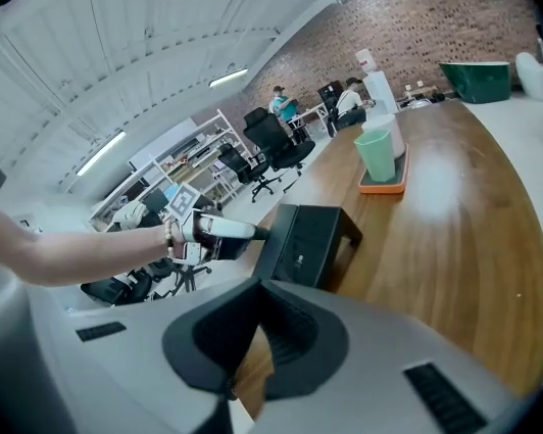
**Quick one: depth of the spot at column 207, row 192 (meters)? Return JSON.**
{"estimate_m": 3.408}

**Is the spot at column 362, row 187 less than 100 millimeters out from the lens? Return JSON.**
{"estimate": false}

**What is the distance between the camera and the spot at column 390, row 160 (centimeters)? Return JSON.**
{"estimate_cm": 24.4}

